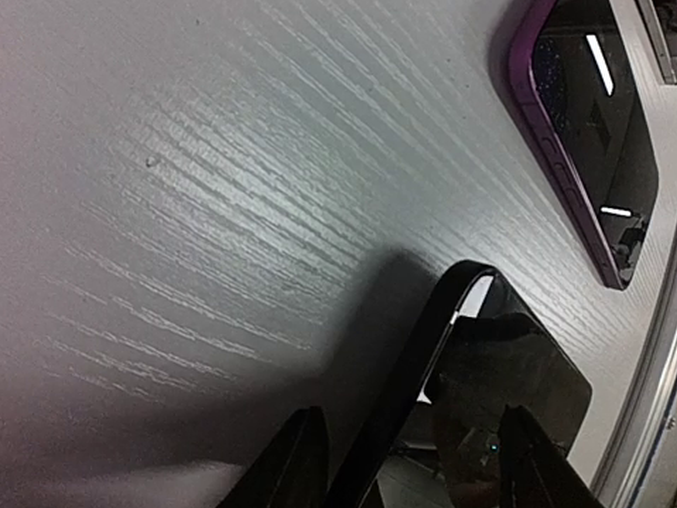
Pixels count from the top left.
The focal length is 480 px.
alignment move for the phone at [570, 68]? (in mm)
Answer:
51 mm to the right, 59 mm up
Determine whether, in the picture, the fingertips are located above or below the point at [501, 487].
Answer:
above
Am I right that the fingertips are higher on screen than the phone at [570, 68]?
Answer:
no
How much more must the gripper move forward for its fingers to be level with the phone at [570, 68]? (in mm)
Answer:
86 mm
